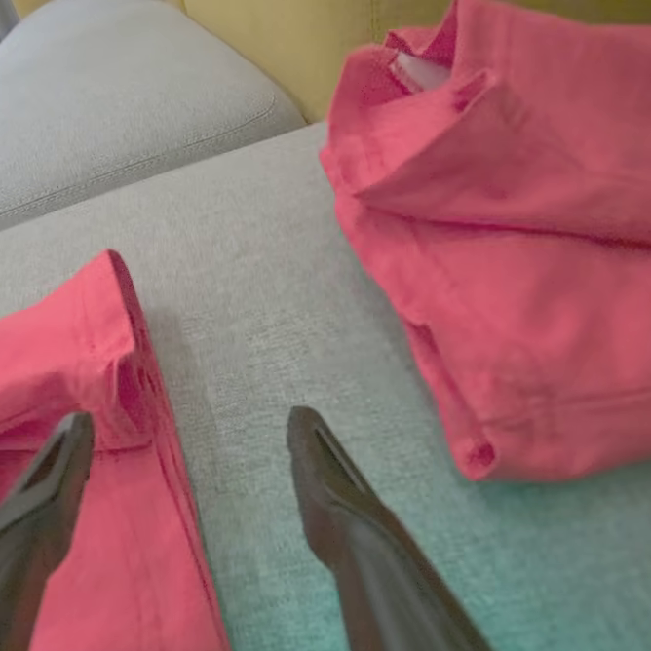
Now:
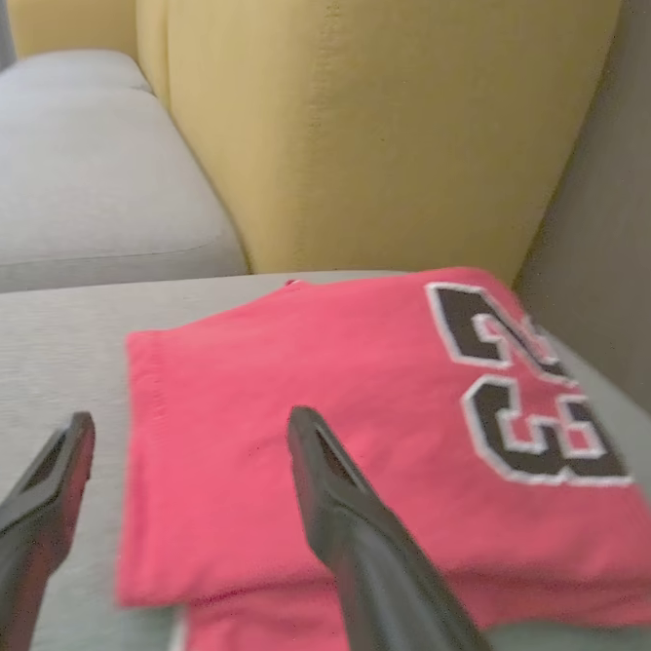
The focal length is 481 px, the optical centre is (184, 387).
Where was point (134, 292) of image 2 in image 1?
[187, 169]
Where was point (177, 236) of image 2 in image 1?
[224, 115]
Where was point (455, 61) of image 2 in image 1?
out of view
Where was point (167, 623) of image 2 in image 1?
hidden
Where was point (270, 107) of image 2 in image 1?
out of view
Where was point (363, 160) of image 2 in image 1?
out of view
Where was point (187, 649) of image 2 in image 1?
hidden
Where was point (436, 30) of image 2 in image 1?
out of view
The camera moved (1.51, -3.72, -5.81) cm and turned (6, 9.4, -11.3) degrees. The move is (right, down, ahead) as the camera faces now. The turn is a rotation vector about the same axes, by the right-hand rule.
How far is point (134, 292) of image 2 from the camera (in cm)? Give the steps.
Same point in image 1: (187, 169)
Lens distortion: small
Without the rotation = (187, 169) rotated by (-6, -9.4, 11.3) degrees = (146, 223)
Disparity in y = 223 - 292 = -69 px
Pixels from centre = 223 - 387 = -164 px
Depth = (focal length * move down - pixels from centre * move ahead) / disparity = (481 * (-3.72) - (-164) * (-5.81)) / (-69) = (-1789.32 - 952.84) / (-69) = -2742.16 / (-69) = 39.7 cm
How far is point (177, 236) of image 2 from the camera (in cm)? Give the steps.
Same point in image 1: (224, 115)
Lens distortion: small
Without the rotation = (224, 115) rotated by (-6, -9.4, 11.3) degrees = (190, 184)
Disparity in y = 184 - 236 = -52 px
Pixels from centre = 184 - 387 = -203 px
Depth = (focal length * move down - pixels from centre * move ahead) / disparity = (481 * (-3.72) - (-203) * (-5.81)) / (-52) = (-1789.32 - 1179.43) / (-52) = -2968.75 / (-52) = 57.1 cm
